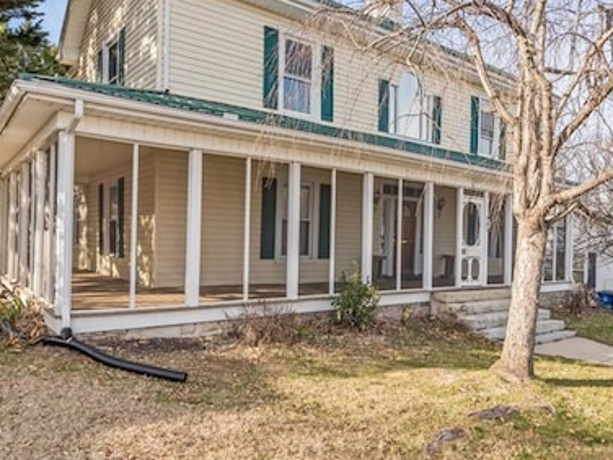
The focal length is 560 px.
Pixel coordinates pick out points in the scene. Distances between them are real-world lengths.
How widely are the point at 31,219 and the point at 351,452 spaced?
8085 millimetres

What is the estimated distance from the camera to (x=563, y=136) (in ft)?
22.2

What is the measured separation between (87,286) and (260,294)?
144 inches

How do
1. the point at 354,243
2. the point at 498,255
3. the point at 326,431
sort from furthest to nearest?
the point at 498,255 > the point at 354,243 > the point at 326,431

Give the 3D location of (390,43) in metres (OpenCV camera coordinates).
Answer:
(1.13, -2.54, 7.49)

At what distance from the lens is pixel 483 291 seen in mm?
12392

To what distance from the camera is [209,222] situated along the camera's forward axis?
10968mm

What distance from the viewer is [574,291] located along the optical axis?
15331 mm

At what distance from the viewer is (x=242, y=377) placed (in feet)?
22.2

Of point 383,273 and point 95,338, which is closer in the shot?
point 95,338

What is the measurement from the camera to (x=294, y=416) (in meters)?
5.45

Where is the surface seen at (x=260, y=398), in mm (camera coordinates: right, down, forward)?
(-494, 1767, 5975)

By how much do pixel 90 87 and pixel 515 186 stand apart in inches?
223

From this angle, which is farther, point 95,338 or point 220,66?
point 220,66

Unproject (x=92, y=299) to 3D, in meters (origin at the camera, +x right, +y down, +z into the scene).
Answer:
(-3.46, 1.11, 8.98)

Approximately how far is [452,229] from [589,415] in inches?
385

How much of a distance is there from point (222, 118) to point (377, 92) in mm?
5552

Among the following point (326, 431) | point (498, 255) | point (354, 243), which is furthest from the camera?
point (498, 255)

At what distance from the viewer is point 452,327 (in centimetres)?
1094

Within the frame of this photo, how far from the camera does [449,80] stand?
24.8 ft

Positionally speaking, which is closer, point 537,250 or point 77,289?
point 537,250

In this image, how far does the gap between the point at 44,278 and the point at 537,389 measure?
7.44 metres

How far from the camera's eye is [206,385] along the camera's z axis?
20.6 feet
